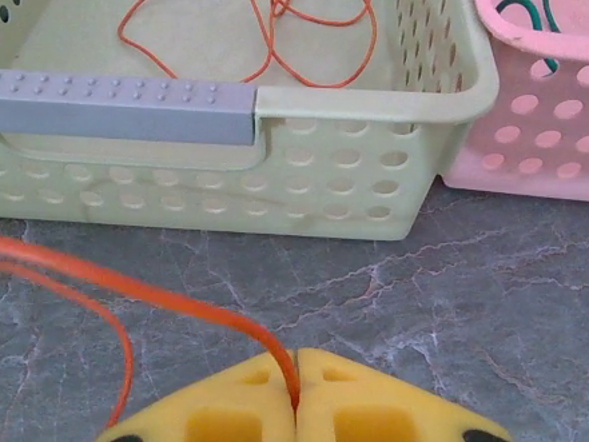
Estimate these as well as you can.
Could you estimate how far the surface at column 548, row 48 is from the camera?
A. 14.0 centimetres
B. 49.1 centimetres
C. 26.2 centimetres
A
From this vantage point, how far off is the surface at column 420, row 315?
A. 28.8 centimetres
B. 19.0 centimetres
B
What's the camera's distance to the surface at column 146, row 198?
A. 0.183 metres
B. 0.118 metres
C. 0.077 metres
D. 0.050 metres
A
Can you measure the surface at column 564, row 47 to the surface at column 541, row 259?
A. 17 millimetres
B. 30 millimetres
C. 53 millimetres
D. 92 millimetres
D
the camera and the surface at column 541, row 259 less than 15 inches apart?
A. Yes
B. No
A
